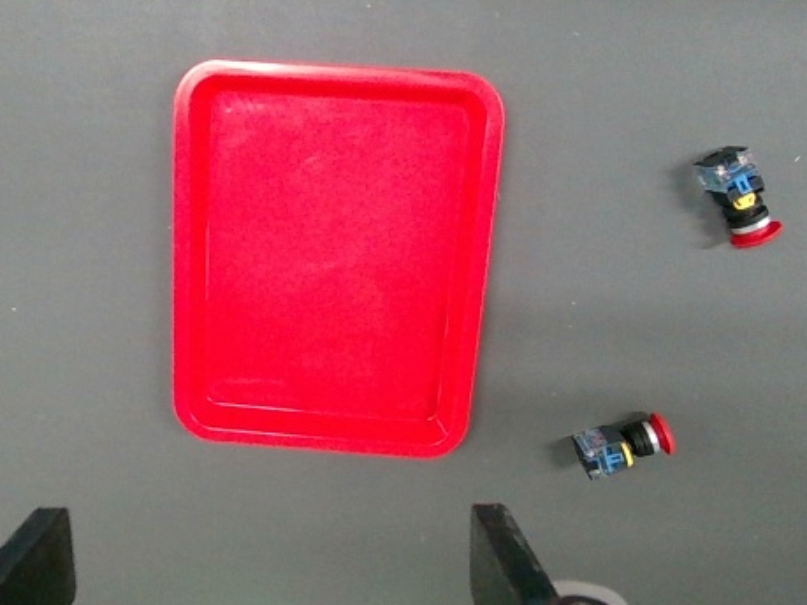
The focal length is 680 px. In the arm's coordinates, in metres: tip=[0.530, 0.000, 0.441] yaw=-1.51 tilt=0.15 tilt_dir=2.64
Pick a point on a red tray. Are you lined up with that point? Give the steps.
Red tray: pixel (338, 275)
Spot straight below the gripper: (346, 253)
Gap right in the picture ~ -0.007 m
Gap up in the picture ~ -0.020 m
Picture right, in the arm's axes = (cos(yaw), sin(yaw)) = (cos(-1.51), sin(-1.51)) = (0.061, -0.998)
Picture up, in the arm's axes = (-sin(yaw), cos(yaw)) = (0.998, 0.061)
Move = gap right * picture right + gap up * picture up = -0.007 * (0.061, -0.998) + (-0.020) * (0.998, 0.061) = (-0.020, 0.006) m
New position = tip + move = (0.530, 0.000) + (-0.020, 0.006) = (0.510, 0.006) m
Distance to move = sqrt((-0.020)**2 + 0.006**2) = 0.021 m
Lined up (within 0.02 m)? 0.021 >= 0.02, so no
